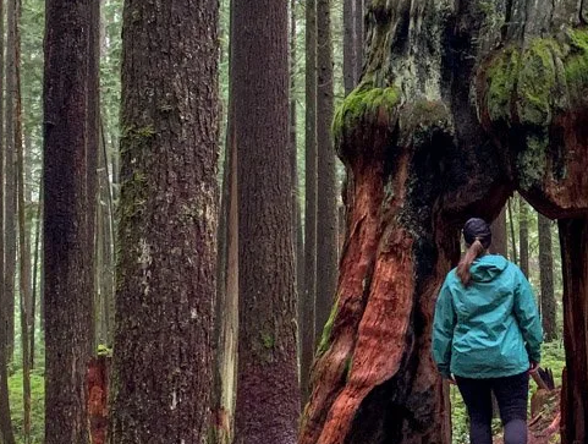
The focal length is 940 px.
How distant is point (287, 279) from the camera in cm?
1006

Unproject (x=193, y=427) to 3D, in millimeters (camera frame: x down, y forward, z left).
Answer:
(1051, 4913, 511)

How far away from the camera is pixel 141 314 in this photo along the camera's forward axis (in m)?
4.83

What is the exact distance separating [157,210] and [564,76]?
3810 millimetres

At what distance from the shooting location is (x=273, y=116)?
397 inches

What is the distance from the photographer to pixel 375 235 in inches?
306

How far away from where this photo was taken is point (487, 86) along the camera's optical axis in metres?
7.52

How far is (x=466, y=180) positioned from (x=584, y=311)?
1437mm

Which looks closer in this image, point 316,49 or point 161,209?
point 161,209

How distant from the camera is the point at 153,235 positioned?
190 inches

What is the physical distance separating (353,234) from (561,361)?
34.4 feet

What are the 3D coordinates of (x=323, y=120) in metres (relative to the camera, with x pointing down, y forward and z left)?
(-1.61, 14.76, -0.47)

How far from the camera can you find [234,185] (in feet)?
37.0

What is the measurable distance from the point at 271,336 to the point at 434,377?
2.52m

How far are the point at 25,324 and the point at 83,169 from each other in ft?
45.4

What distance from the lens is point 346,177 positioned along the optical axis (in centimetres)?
846

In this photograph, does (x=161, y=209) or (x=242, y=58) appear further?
(x=242, y=58)

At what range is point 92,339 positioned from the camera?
34.9 ft

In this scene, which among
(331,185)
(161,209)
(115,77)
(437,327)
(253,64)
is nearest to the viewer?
(161,209)

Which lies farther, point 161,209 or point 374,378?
point 374,378

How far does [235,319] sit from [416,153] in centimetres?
487

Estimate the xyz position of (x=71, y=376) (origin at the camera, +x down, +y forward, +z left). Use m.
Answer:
(1.45, 9.12, 2.11)

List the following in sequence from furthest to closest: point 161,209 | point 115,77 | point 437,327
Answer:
point 115,77 > point 437,327 > point 161,209
